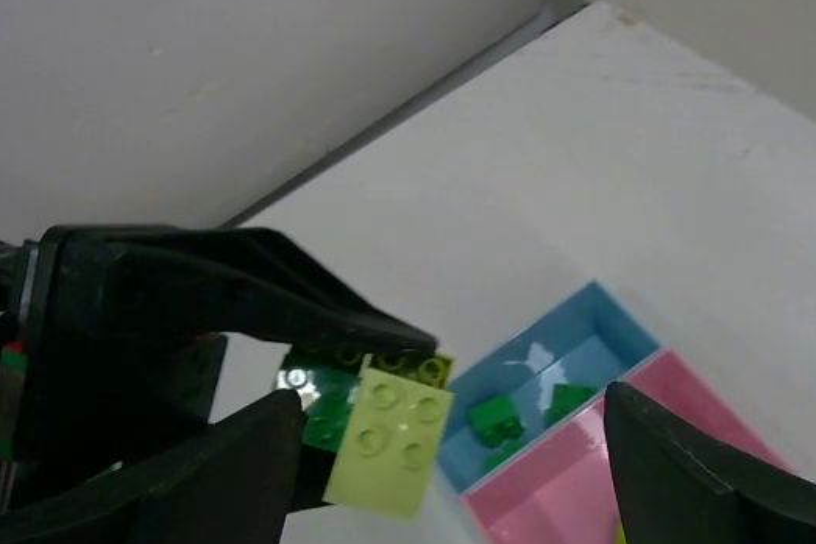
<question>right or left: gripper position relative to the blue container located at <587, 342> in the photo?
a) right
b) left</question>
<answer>b</answer>
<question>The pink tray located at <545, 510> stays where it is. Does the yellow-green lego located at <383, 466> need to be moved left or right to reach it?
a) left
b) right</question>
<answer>b</answer>
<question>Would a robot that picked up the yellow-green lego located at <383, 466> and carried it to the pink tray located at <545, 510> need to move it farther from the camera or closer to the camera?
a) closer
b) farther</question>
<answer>b</answer>
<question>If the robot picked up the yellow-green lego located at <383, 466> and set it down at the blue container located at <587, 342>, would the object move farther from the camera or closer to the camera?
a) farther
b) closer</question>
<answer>a</answer>
